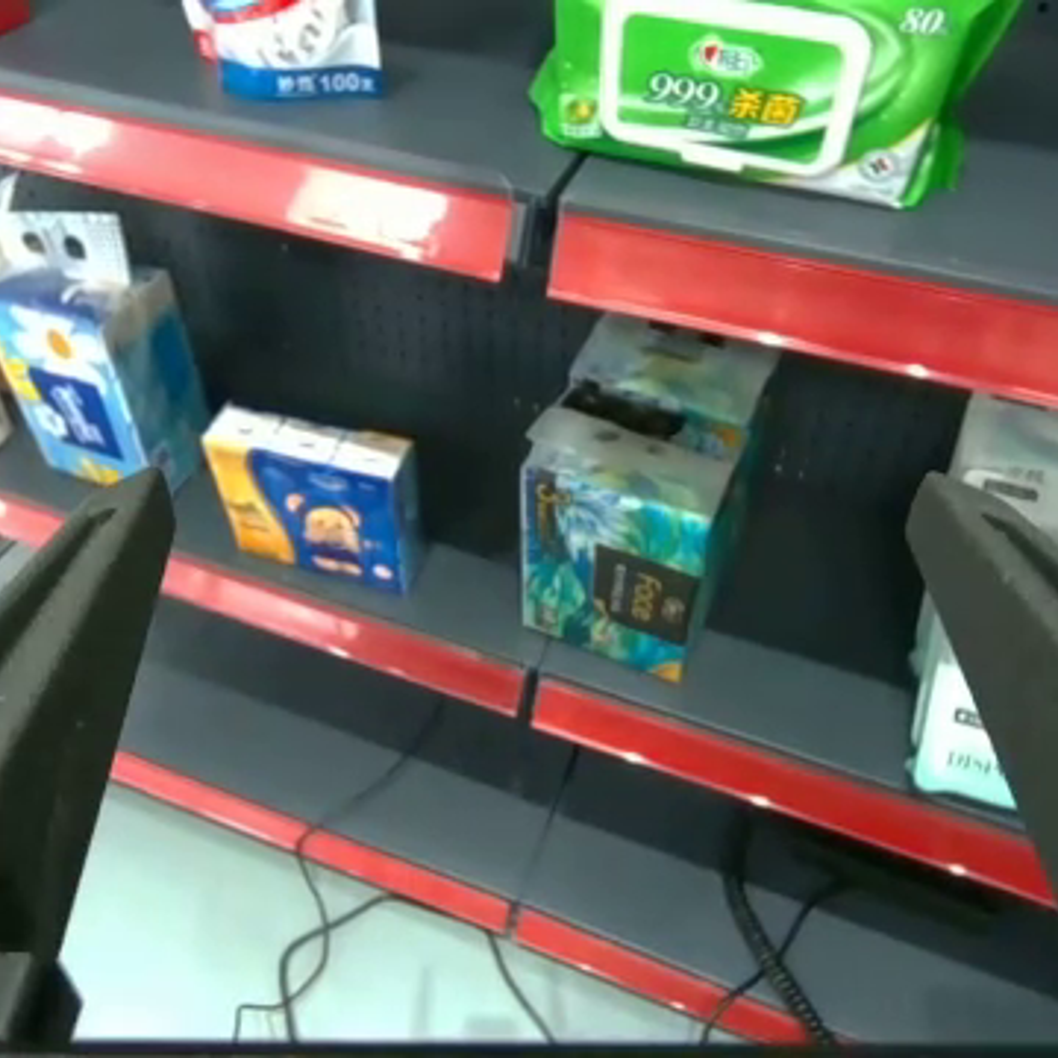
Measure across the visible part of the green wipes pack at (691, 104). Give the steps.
Physical size: about 19.7 cm
Edges: (533, 104), (956, 104)
Apparent size = 956 - 533 = 423 px
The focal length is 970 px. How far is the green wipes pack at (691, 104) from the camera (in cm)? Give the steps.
Distance from the camera = focal length * physical size / apparent size = 970 * 19.7 / 423 = 45.2 cm
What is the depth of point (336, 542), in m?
0.749
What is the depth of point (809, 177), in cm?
44.6
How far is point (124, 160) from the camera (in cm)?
52.3
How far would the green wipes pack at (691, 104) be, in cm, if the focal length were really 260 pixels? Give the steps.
Distance from the camera = focal length * physical size / apparent size = 260 * 19.7 / 423 = 12.1 cm
